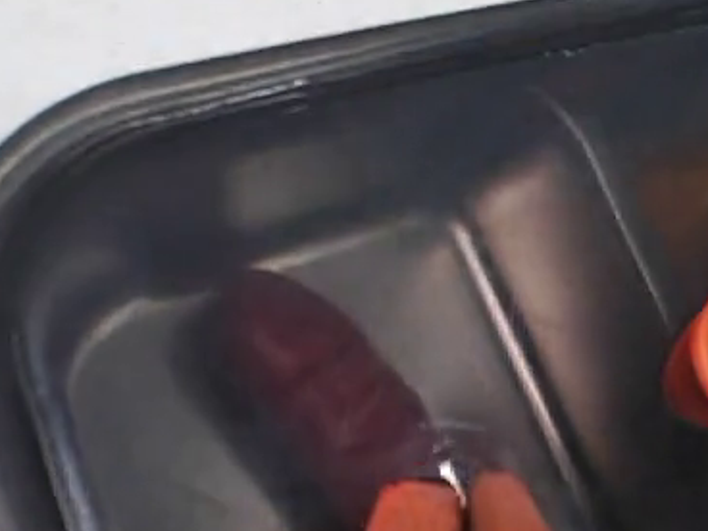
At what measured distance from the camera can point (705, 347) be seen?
6.83 inches

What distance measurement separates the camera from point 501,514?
0.101 m

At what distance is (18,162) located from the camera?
0.476 feet

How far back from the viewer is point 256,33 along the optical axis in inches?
9.32

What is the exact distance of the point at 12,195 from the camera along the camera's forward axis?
144 mm

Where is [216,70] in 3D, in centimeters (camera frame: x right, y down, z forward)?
(-2.2, -3.2, 16.1)

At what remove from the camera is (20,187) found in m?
0.145

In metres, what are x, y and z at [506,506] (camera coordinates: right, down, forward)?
(0.017, 0.027, 0.104)

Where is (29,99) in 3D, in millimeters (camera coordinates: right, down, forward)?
(-68, -35, 213)

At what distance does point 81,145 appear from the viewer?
15.2 centimetres

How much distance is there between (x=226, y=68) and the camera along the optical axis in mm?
161

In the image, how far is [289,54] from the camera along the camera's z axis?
0.550 feet
